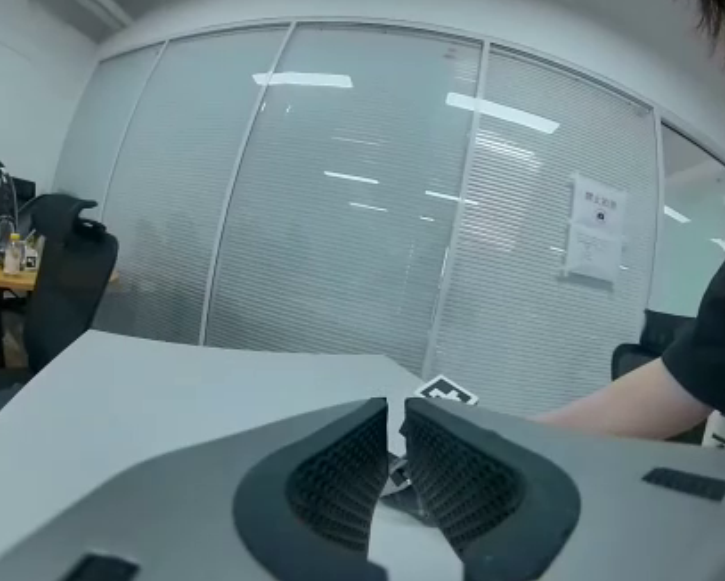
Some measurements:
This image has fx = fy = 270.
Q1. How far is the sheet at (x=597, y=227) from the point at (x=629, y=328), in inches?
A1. about 21.6 inches

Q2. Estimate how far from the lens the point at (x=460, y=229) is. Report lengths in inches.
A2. about 42.2 inches

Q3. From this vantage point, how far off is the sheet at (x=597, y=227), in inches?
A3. about 37.9 inches

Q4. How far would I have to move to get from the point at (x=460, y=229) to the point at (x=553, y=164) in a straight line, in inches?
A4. about 22.3 inches

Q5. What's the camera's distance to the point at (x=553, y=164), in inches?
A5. about 38.6 inches

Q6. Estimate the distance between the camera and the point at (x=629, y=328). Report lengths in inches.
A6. about 37.9 inches

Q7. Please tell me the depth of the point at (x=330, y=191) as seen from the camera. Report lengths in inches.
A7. about 45.2 inches

